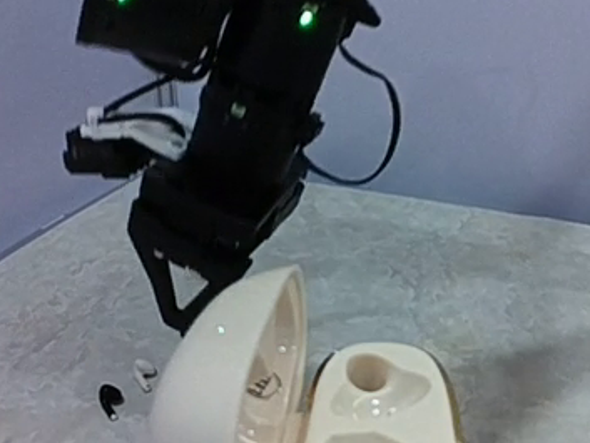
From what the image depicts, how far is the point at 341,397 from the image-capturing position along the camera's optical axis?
83 mm

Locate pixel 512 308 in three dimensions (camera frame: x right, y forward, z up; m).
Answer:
(0.206, 0.512, -0.084)

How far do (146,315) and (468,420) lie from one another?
31.4cm

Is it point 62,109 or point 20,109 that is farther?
point 62,109

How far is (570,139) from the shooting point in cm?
69.0

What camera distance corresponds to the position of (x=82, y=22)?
0.725 feet

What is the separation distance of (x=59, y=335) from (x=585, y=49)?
68.9 centimetres

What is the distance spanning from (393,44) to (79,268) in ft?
1.637

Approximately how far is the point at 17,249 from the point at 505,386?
0.605 metres

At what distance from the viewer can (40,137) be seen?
73.1 cm

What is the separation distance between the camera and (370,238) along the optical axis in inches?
25.86

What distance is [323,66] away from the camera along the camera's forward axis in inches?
10.42

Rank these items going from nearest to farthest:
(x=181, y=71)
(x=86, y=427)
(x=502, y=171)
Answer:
1. (x=181, y=71)
2. (x=86, y=427)
3. (x=502, y=171)

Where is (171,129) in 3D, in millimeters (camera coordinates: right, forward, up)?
(-71, 316, 52)

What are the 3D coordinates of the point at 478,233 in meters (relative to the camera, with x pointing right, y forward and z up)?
(0.219, 0.655, -0.014)

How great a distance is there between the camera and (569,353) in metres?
0.445

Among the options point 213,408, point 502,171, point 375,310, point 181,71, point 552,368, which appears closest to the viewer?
point 213,408

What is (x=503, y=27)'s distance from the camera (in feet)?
2.211

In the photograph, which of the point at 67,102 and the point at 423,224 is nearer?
the point at 423,224

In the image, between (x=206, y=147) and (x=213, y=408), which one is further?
(x=206, y=147)

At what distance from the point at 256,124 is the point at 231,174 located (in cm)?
2.9

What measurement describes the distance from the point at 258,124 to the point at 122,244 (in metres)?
0.449

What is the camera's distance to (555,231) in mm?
651
